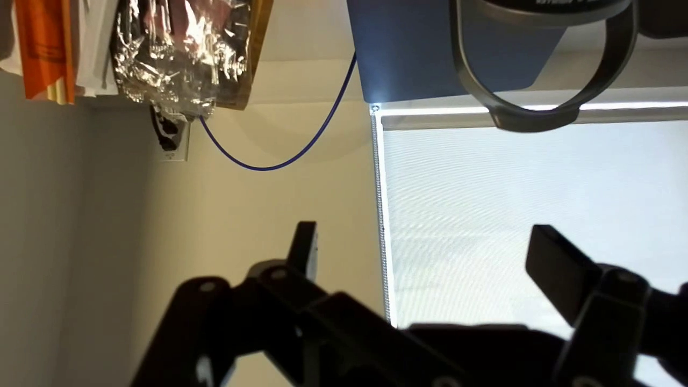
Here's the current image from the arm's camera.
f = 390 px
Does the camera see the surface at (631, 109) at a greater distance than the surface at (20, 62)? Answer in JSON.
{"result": true}
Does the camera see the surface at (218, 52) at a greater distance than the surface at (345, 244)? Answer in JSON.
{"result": false}
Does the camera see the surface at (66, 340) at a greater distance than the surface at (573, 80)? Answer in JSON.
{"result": false}
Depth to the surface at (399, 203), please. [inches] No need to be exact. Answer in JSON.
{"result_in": 36}
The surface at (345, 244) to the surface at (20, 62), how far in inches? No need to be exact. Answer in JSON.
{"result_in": 25}
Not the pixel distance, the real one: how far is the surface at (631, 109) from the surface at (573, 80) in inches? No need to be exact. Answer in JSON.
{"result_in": 8}
